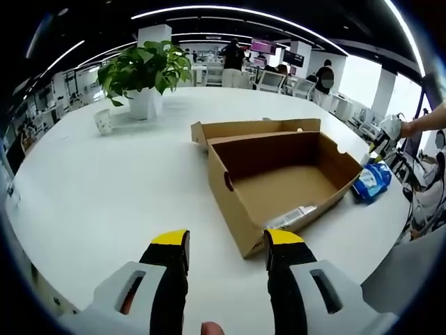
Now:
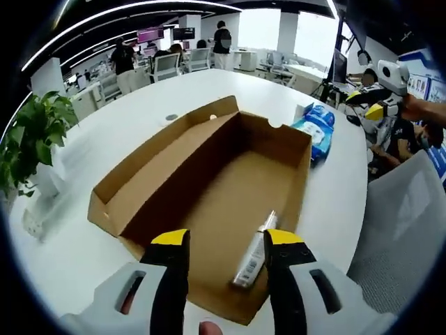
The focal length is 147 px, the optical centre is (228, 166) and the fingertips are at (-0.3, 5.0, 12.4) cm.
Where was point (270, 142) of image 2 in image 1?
[332, 165]
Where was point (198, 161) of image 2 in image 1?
[276, 148]
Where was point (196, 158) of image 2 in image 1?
[276, 144]
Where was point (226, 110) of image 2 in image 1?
[310, 128]
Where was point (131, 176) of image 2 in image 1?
[224, 136]
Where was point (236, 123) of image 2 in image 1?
[314, 140]
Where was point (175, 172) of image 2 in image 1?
[259, 138]
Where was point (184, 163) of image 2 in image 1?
[267, 138]
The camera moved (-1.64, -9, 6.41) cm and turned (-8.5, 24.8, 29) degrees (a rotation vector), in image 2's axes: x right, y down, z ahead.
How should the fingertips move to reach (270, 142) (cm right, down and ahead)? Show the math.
Match in image 1: (332, 165)
Lens distortion: too large to triangulate
Estimated depth ≈ 29.3 cm
Right of the camera ≈ 8.8 cm
Down from the camera ≈ -4.9 cm
Offset = (right, down, depth) − fingertips = (8.8, -4.9, 29.3) − (-0.3, 5.0, 12.4) = (9.1, -9.9, 16.9) cm
Would the fingertips close on that exact spot? no
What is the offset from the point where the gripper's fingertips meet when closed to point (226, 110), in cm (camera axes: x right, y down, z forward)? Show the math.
Match in image 1: (310, 128)
Lens distortion: too large to triangulate
Estimated depth ≈ 30.0 cm
Right of the camera ≈ -0.4 cm
Down from the camera ≈ -11.9 cm
Offset = (right, down, depth) − fingertips = (-0.4, -11.9, 30.0) − (-0.3, 5.0, 12.4) = (-0.1, -16.9, 17.6) cm
Would the fingertips close on that exact spot? no
